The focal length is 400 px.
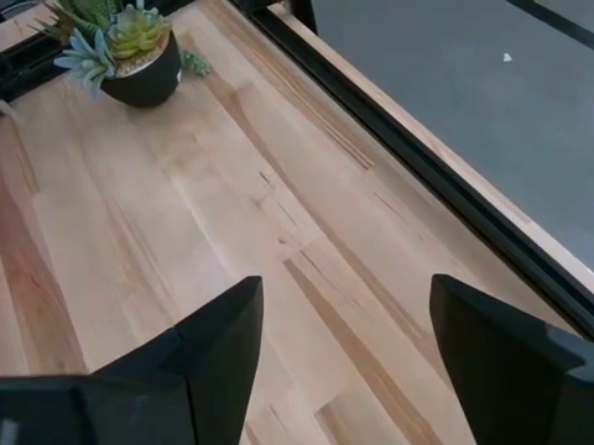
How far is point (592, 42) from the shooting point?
1.59 meters

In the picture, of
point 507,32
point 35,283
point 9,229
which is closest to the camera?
point 35,283

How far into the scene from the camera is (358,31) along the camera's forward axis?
1870 millimetres

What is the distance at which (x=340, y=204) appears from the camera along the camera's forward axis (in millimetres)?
362

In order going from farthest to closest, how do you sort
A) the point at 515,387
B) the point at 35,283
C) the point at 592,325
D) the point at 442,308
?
the point at 35,283 → the point at 592,325 → the point at 442,308 → the point at 515,387

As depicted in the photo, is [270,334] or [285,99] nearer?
[270,334]

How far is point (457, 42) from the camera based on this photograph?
1.72 meters

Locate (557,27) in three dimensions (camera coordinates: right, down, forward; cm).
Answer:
(111.8, -83.7, 166.0)

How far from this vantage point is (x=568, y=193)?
1.30 meters

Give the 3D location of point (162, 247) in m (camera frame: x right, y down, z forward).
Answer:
(-0.123, 0.024, 0.375)

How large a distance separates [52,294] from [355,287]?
276 mm

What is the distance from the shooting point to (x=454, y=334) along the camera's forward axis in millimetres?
89

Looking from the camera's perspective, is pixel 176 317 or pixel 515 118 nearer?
pixel 176 317

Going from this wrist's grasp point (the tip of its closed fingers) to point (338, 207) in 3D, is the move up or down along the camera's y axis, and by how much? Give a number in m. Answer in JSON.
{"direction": "up", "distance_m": 0.033}

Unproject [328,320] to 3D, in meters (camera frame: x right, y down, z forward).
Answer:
(0.025, 0.077, 0.314)

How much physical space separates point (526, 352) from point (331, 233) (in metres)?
0.29

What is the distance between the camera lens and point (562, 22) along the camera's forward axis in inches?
65.70

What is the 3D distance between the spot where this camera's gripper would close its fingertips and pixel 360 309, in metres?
0.21

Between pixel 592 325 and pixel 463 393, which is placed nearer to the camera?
pixel 463 393

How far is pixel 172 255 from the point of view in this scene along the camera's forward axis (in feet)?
1.21

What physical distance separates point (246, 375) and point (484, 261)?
275mm

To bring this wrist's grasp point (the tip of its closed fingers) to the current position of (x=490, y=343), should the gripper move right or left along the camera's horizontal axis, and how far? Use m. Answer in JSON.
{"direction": "right", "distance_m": 0.022}

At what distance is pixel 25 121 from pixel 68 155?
0.10m

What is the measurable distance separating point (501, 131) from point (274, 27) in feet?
4.15

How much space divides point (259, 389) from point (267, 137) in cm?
24.2

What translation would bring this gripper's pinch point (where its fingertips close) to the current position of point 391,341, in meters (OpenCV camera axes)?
(0.056, 0.071, 0.189)

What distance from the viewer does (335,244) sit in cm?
34.4
